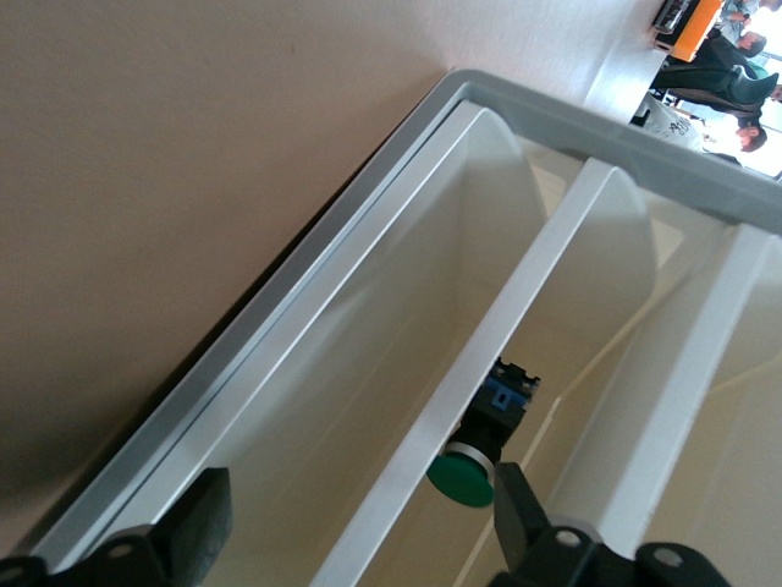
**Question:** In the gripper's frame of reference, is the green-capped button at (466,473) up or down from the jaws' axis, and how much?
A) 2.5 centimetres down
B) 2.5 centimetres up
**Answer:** A

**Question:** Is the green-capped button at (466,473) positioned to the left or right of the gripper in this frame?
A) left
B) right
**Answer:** B

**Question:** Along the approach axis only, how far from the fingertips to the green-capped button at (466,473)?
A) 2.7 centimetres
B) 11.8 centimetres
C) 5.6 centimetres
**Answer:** C

